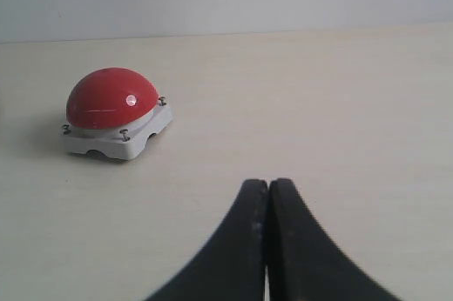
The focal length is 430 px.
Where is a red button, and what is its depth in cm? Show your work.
Position in the image: (111, 100)
Edge pixels: (67, 106), (171, 120)
Span in pixels = √((171 - 67)² + (120 - 106)²) = 105 px
Real span ≈ 10.4 cm
Depth = focal length × real span / span in pixels = 430 × 10.4 / 105 = 42.6 cm
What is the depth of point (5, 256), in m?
0.337
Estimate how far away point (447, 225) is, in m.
0.340
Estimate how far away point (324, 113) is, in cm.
48.5
